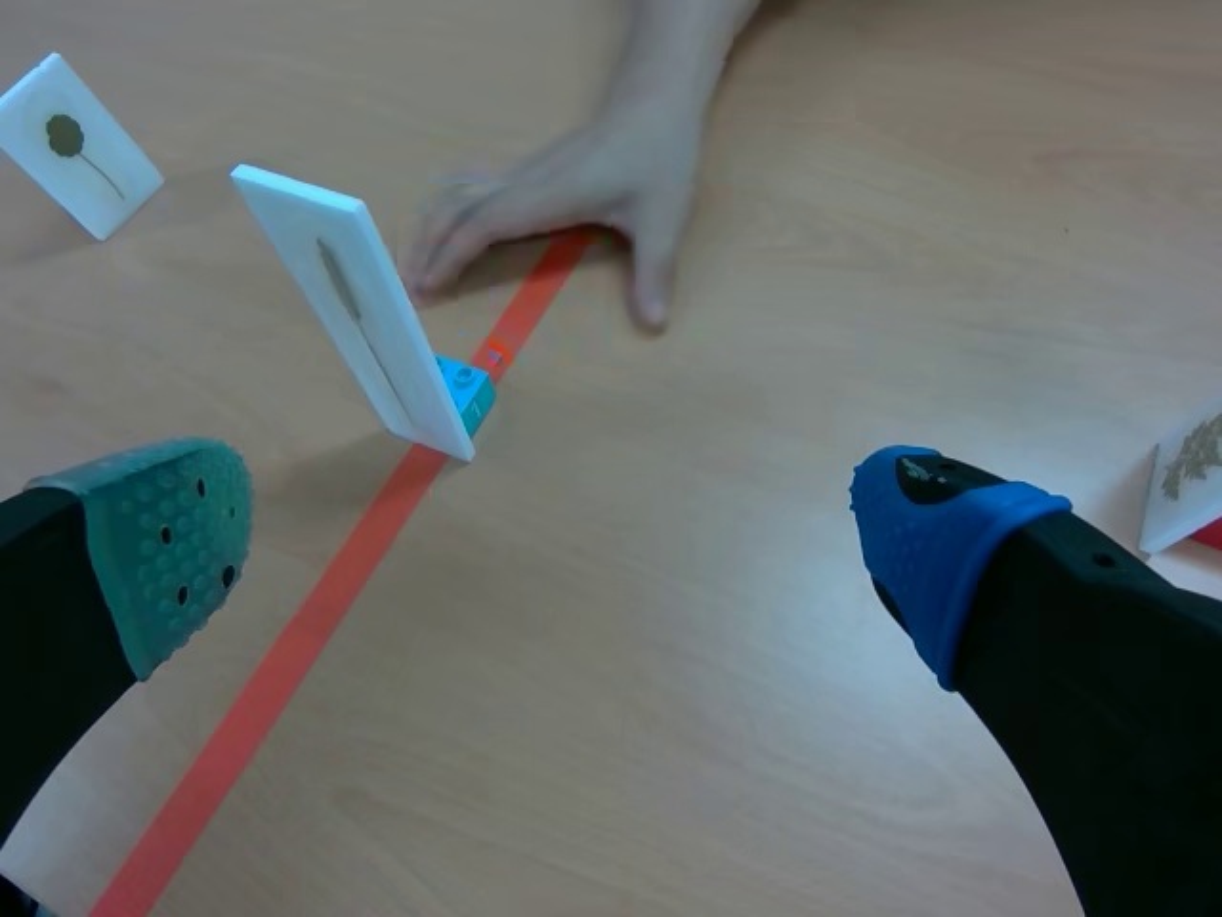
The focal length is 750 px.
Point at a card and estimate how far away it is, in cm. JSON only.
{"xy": [58, 128], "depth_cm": 40.6}
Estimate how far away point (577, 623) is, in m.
0.310
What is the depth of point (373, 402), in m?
0.343
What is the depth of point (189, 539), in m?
0.097
